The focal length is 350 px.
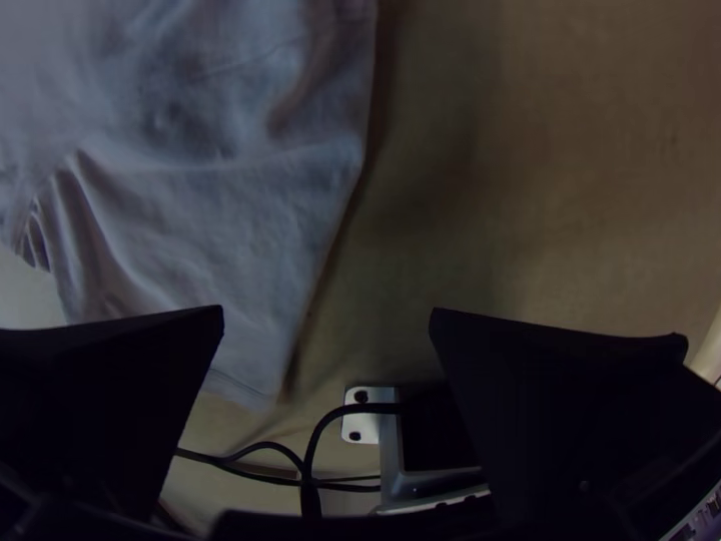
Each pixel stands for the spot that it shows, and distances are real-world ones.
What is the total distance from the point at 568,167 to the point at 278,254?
5.05 inches

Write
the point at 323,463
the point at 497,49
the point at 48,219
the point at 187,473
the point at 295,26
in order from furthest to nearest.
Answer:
1. the point at 187,473
2. the point at 323,463
3. the point at 48,219
4. the point at 497,49
5. the point at 295,26

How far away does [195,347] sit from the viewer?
8.5 cm

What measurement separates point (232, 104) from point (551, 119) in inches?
4.81

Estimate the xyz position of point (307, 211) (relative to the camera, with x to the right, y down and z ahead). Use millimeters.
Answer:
(-20, -22, 128)

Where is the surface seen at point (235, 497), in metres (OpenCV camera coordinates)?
(-0.116, 0.233, 0.274)

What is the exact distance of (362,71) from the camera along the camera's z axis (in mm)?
100

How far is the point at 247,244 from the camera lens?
13.6cm

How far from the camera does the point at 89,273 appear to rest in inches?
5.50

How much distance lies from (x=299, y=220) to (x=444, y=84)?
0.247 ft

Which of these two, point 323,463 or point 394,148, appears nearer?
point 394,148

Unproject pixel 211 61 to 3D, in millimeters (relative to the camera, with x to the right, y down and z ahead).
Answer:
(-50, -70, 93)

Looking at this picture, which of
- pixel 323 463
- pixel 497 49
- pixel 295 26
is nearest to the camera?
pixel 295 26

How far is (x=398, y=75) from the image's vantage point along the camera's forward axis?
108 millimetres

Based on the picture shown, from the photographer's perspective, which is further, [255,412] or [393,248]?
[255,412]

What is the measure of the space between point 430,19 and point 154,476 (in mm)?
164

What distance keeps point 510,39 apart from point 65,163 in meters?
0.20

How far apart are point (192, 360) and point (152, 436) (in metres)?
0.03

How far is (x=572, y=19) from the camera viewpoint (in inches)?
3.62

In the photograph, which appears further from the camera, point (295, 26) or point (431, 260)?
point (431, 260)

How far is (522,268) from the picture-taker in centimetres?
14.5

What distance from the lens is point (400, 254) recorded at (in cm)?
14.1

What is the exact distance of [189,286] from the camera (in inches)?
5.72
